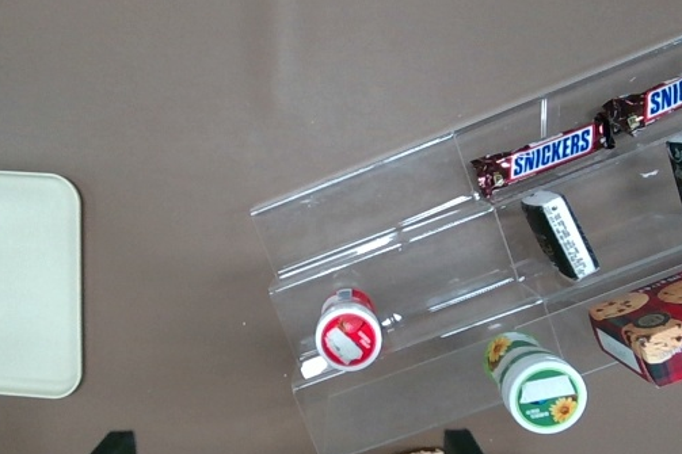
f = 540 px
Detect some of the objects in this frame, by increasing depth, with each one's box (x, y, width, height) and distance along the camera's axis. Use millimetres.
1. white green-labeled bottle: [484, 332, 103, 102], 342 mm
2. white bottle red lid: [315, 289, 67, 82], 394 mm
3. black small box: [521, 191, 78, 90], 431 mm
4. brown candy bar: [470, 114, 144, 84], 480 mm

